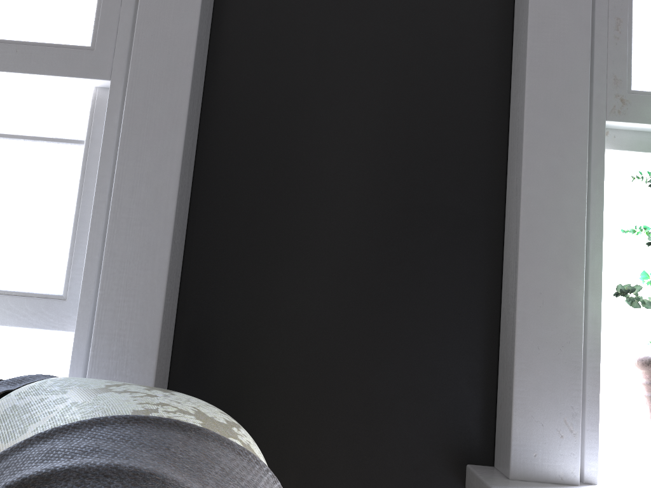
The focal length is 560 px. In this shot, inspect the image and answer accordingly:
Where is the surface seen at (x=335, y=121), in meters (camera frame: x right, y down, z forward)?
(0.03, -0.40, 1.71)

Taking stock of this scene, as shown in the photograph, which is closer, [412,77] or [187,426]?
[187,426]

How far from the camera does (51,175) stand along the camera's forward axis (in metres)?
1.66

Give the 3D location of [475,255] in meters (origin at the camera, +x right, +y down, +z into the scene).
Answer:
(0.44, 0.00, 1.65)

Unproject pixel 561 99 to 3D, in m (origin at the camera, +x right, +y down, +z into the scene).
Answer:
(0.66, -0.43, 1.57)

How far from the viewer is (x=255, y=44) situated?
1.74 meters

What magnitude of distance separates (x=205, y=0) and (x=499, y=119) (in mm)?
941

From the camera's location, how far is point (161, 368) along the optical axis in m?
1.52

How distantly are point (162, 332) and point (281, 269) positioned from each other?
0.38 m

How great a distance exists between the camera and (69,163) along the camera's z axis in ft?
5.45

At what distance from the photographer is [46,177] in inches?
65.2

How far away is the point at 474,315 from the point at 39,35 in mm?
1514

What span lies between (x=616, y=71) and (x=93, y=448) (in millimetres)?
1659

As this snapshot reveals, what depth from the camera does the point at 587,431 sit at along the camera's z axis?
148cm

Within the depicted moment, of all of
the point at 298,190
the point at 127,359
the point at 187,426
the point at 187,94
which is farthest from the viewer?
the point at 298,190

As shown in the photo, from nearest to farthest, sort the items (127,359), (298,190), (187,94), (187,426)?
(187,426) < (127,359) < (187,94) < (298,190)

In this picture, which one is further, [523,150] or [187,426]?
[523,150]

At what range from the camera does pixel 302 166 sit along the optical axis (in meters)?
1.69

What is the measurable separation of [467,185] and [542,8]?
1.76 ft

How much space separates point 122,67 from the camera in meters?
1.62

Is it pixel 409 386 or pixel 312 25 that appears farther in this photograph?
pixel 312 25

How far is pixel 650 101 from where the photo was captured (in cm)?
160

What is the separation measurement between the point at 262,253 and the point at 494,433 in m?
0.84
